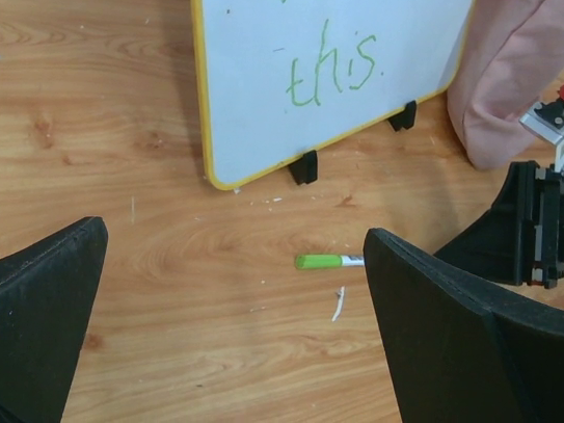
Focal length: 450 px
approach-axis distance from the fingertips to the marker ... 113 millimetres
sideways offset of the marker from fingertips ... 62 millimetres right
